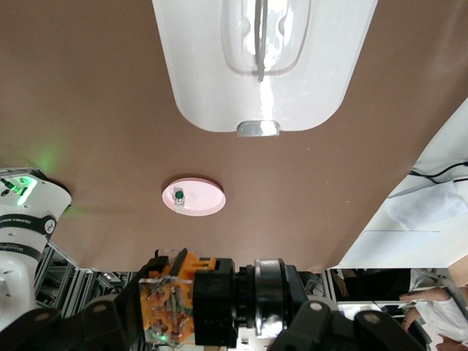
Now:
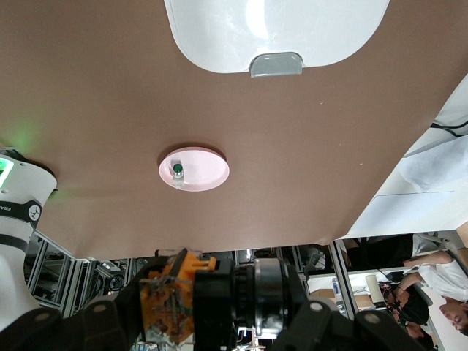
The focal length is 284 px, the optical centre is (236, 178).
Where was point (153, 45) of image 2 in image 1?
[163, 97]
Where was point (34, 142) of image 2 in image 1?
[56, 165]
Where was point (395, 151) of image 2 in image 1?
[379, 192]
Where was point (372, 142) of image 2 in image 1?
[357, 183]
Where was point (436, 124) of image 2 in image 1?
[415, 172]
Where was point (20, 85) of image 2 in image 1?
[52, 120]
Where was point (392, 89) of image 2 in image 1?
[371, 141]
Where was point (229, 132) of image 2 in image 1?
[226, 167]
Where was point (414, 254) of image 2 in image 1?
[412, 289]
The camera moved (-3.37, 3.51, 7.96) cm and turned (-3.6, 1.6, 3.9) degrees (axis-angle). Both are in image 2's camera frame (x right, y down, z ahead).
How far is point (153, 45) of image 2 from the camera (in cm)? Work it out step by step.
Match in image 1: (163, 97)
Lens distortion: small
With the camera's turn undone = (163, 97) rotated by (3.6, -1.6, -3.9) degrees = (147, 82)
Parallax in y = 82 − 45 = 37 px
Pixels from centre = 82 − 178 = -96 px
Depth = (focal length × move down − pixels from centre × move ahead) / parallax = (284 × 3.51 − (-96) × 7.96) / 37 = (996.84 − (-764.16)) / 37 = 1761 / 37 = 47.6 cm
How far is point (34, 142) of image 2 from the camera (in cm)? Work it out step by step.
Match in image 1: (56, 165)
Lens distortion: small
With the camera's turn undone = (56, 165) rotated by (3.6, -1.6, -3.9) degrees = (43, 160)
Parallax in y = 160 − 142 = 18 px
Pixels from centre = 160 − 178 = -18 px
Depth = (focal length × move down − pixels from centre × move ahead) / parallax = (284 × 3.51 − (-18) × 7.96) / 18 = (996.84 − (-143.28)) / 18 = 1140.12 / 18 = 63.3 cm
